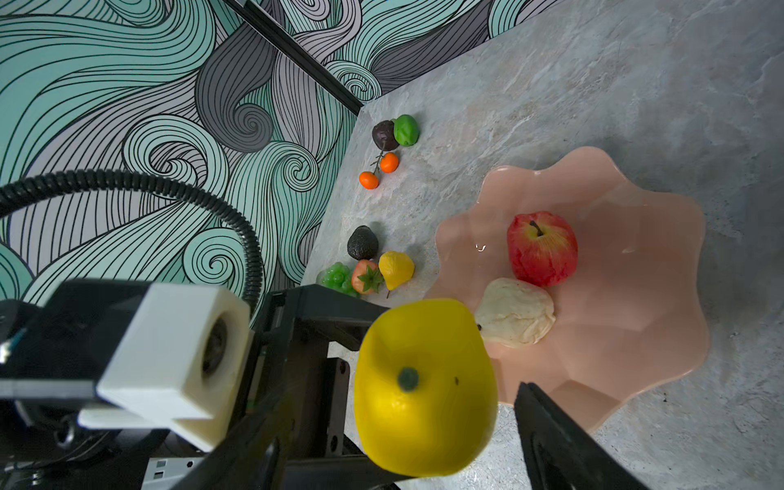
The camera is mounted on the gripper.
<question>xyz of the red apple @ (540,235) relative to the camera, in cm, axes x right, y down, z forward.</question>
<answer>(13.0, -0.5, 26.3)</answer>
